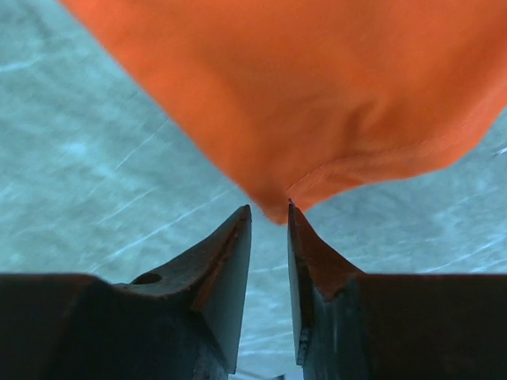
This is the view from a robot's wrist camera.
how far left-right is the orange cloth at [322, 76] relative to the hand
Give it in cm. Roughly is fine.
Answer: right 2 cm
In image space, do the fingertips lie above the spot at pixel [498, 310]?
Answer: yes
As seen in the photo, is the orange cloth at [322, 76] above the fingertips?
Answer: yes
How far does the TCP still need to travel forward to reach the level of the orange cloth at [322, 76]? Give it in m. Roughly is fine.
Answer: 0.02 m
